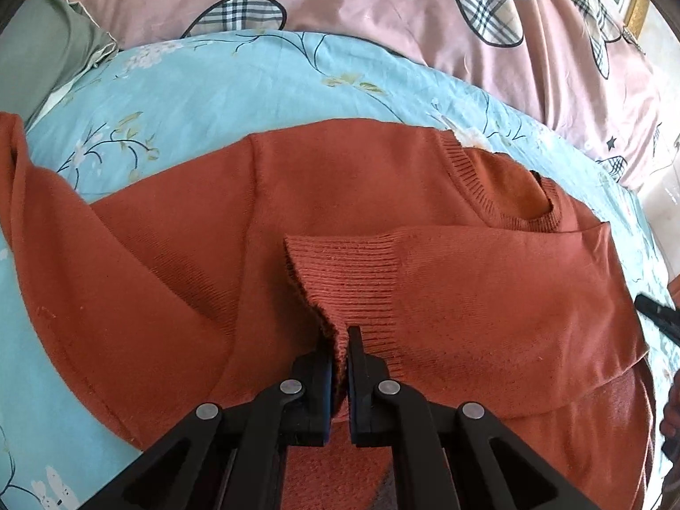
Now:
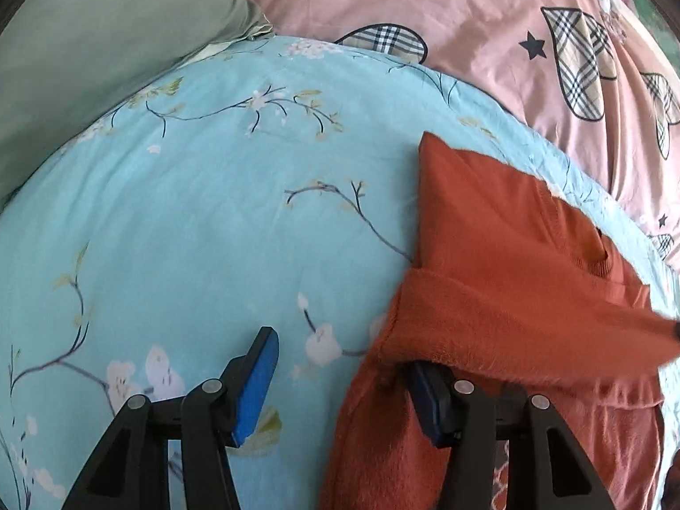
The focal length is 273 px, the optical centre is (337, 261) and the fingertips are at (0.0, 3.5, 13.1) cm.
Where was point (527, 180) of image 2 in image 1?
[423, 135]
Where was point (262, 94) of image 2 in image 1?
[83, 144]
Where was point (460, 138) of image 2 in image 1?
[323, 105]
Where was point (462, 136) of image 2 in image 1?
[327, 102]
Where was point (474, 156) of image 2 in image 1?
[337, 125]
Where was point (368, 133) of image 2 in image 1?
[185, 147]
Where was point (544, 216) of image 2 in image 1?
[454, 178]
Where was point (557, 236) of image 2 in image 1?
[478, 198]
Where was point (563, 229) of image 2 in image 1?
[486, 186]
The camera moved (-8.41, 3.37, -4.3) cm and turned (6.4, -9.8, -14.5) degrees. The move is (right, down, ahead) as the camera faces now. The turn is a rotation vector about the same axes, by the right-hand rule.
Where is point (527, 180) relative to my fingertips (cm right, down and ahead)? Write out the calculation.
In image 1: (423, 135)
Lens distortion: too large to triangulate
Estimated depth ≈ 23.6 cm
Right of the camera ≈ 20.9 cm
Down from the camera ≈ -8.9 cm
Offset = (right, down, depth) − fingertips = (20.9, -8.9, 23.6) − (0.0, 3.5, 13.1) = (20.9, -12.4, 10.5) cm
Between the fingers? no
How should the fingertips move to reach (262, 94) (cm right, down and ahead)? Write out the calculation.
In image 1: (83, 144)
Lens distortion: too large to triangulate
Estimated depth ≈ 22.6 cm
Right of the camera ≈ -7.4 cm
Down from the camera ≈ -16.6 cm
Offset = (right, down, depth) − fingertips = (-7.4, -16.6, 22.6) − (0.0, 3.5, 13.1) = (-7.4, -20.1, 9.5) cm
Between the fingers? no
